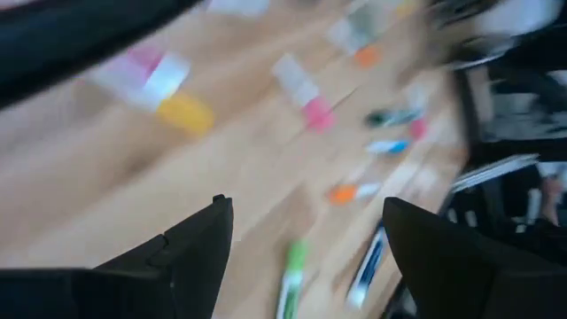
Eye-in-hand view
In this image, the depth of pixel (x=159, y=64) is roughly 184 mm.
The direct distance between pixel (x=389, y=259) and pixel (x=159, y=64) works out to 366 mm.
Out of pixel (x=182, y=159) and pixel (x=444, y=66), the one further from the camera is pixel (x=444, y=66).
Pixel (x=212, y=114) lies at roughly 224 mm from the camera.
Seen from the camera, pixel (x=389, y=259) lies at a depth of 395 mm.
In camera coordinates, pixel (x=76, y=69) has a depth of 167 mm.
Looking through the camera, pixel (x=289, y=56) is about 276 mm away.
